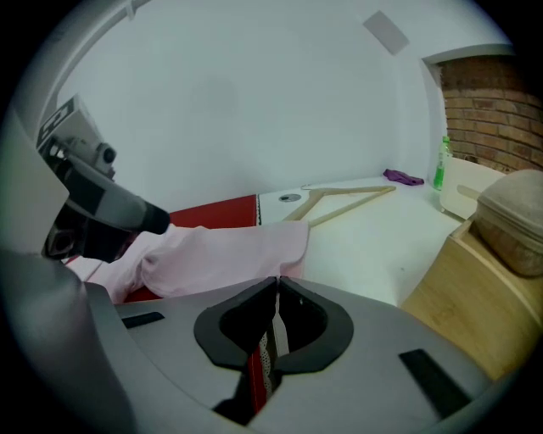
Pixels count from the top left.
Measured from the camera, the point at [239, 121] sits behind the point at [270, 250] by 194 millimeters.
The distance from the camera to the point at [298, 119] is 391 millimeters.
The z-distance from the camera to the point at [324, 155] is 455 millimeters.
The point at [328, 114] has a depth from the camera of 390 millimeters.
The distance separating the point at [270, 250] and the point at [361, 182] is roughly 449 millimeters.
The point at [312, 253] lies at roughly 169 millimeters from the camera.
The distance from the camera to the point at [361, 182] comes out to 428 millimeters.
